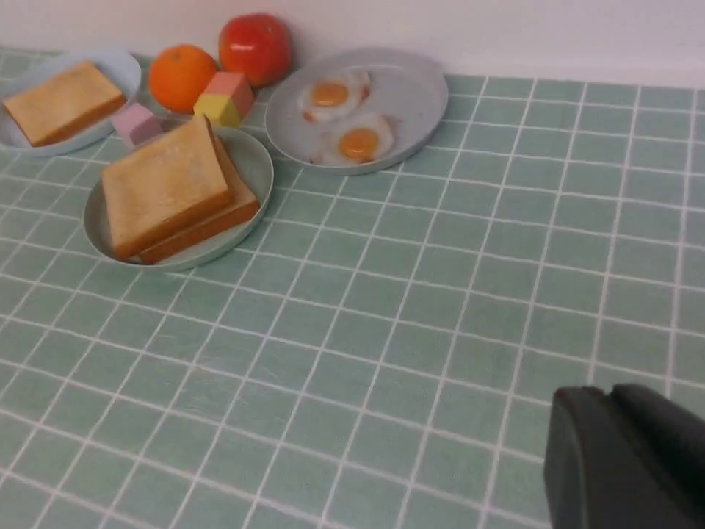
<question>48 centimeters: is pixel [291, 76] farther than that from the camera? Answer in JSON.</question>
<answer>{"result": true}</answer>
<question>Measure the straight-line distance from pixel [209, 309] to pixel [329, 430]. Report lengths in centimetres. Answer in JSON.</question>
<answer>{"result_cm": 16.1}</answer>
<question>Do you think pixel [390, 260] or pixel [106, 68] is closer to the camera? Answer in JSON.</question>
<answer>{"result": "pixel [390, 260]"}</answer>
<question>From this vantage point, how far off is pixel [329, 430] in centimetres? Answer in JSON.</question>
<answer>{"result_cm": 47.0}</answer>
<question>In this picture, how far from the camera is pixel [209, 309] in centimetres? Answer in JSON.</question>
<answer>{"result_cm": 56.2}</answer>
